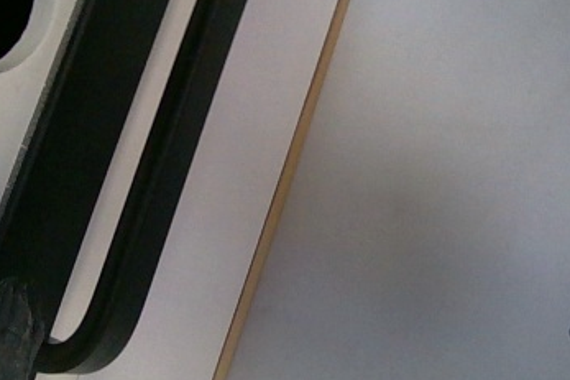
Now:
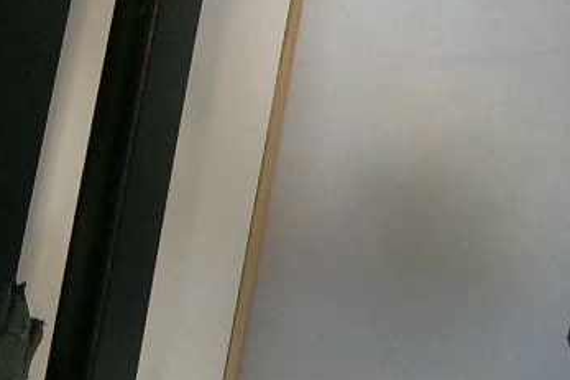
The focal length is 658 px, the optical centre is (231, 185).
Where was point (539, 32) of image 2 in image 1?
[506, 111]
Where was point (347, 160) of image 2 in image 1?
[345, 192]
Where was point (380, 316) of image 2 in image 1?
[353, 317]
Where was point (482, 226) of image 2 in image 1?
[441, 256]
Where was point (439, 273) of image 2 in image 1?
[403, 289]
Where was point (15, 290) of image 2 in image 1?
on the gripper
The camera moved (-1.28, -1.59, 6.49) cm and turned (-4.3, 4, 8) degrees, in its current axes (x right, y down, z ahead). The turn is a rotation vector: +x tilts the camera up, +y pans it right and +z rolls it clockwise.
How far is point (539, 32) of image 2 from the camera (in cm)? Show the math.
Same point in image 1: (506, 111)
Lens distortion: small
With the camera's turn undone = (506, 111) rotated by (4.3, -4, -8) degrees = (441, 29)
Disparity in x = 441 − 539 = -98 px
Pixels from centre = 441 − 231 = 210 px
Depth = (focal length × move right − pixels from centre × move ahead) / disparity = (658 × (-1.28) − 210 × 6.49) / (-98) = (-842.24 − 1362.9) / (-98) = -2205.14 / (-98) = 22.5 cm
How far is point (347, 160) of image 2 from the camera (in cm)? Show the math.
Same point in image 1: (345, 192)
Lens distortion: small
With the camera's turn undone = (345, 192) rotated by (4.3, -4, -8) degrees = (295, 130)
Disparity in x = 295 − 347 = -52 px
Pixels from centre = 295 − 231 = 64 px
Depth = (focal length × move right − pixels from centre × move ahead) / disparity = (658 × (-1.28) − 64 × 6.49) / (-52) = (-842.24 − 415.36) / (-52) = -1257.6 / (-52) = 24.2 cm
